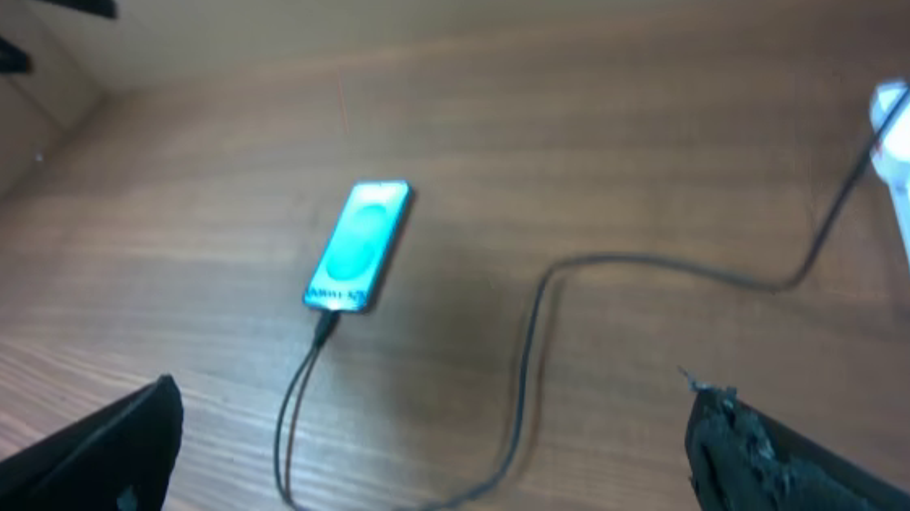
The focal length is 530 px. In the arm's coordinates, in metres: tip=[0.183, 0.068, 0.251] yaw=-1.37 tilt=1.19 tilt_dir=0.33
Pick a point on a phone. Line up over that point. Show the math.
Phone: at (346, 278)
Spot straight below the gripper: below the picture
Gap right in the picture: about -0.171 m
Gap up in the picture: about 0.246 m
Picture right, in the arm's axes = (cos(yaw), sin(yaw)) = (cos(-1.37), sin(-1.37)) = (0.199, -0.980)
Picture up, in the arm's axes = (-sin(yaw), cos(yaw)) = (0.980, 0.199)
Move = gap right * picture right + gap up * picture up = -0.171 * (0.199, -0.980) + 0.246 * (0.980, 0.199) = (0.207, 0.217) m
Target = tip + move = (0.183, 0.068) + (0.207, 0.217) = (0.390, 0.285) m
Distance to move = sqrt(0.207^2 + 0.217^2) = 0.300 m
Lined up already (within 0.02 m)? 0.300 >= 0.02, so no
